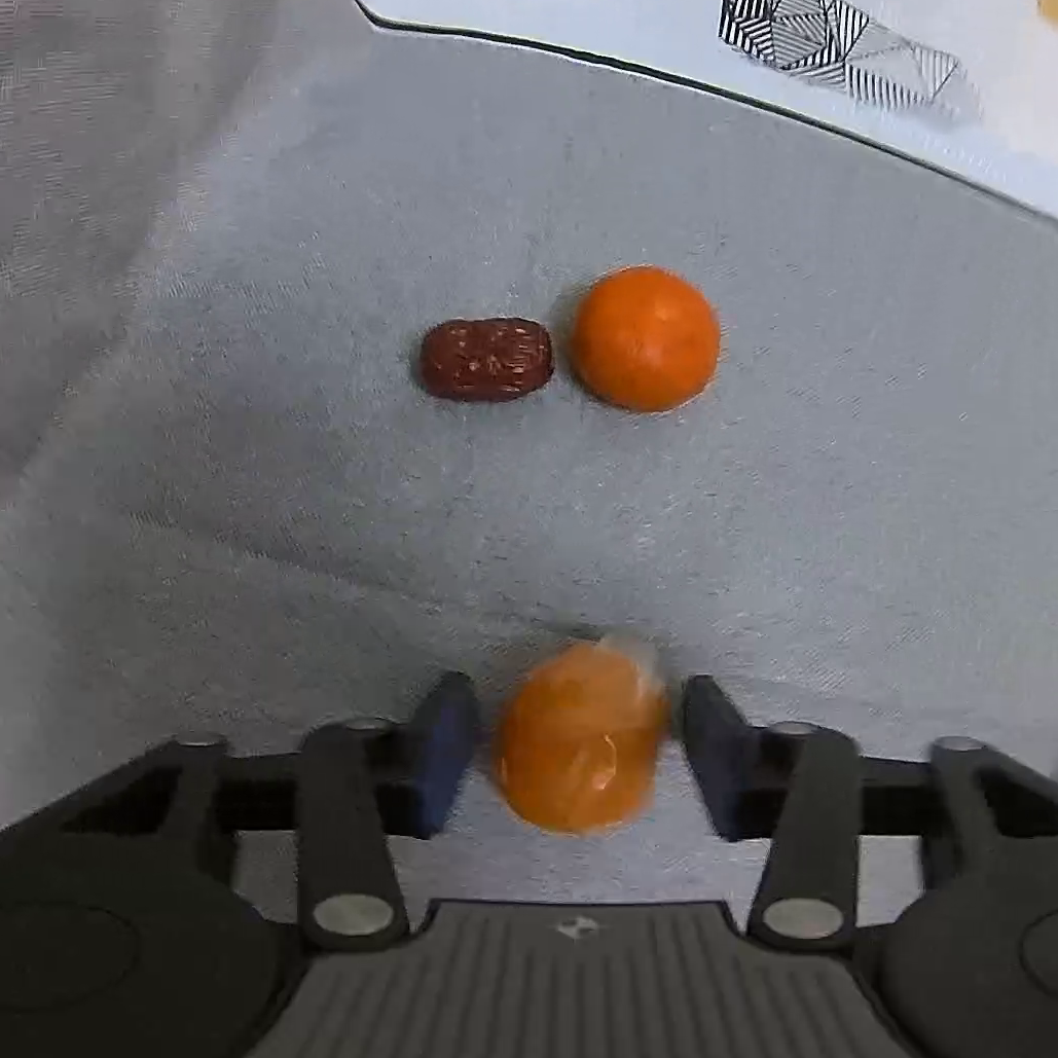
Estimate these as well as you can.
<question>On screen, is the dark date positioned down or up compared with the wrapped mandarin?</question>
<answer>Up.</answer>
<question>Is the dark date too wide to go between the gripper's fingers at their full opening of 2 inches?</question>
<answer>No.</answer>
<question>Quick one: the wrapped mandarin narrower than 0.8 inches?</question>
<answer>No.</answer>
